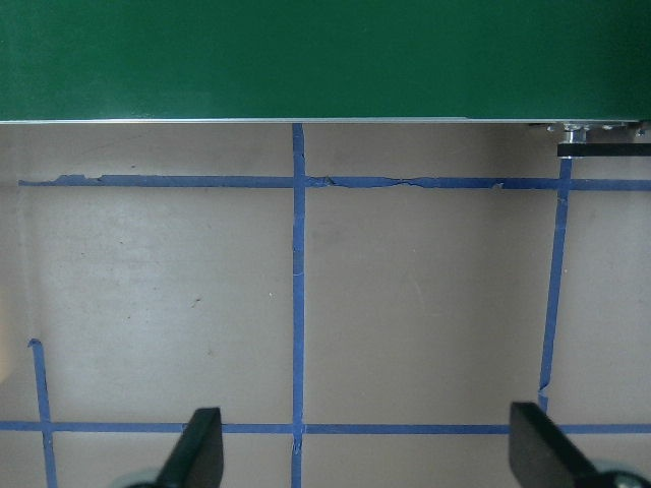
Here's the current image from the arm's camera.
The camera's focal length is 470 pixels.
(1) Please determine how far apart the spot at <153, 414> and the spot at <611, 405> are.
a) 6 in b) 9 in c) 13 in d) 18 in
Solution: d)
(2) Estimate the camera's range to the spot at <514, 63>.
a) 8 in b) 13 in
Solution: b)
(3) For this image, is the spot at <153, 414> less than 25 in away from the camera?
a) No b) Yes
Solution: b)
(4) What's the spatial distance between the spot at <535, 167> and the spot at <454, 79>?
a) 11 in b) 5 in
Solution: b)
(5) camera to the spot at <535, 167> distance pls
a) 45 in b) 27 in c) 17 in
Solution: c)
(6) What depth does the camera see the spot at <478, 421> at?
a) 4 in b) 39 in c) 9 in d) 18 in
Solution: d)
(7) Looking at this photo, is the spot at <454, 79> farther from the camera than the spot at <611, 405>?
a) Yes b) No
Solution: b)
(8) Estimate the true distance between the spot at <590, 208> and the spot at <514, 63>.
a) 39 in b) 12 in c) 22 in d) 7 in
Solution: d)
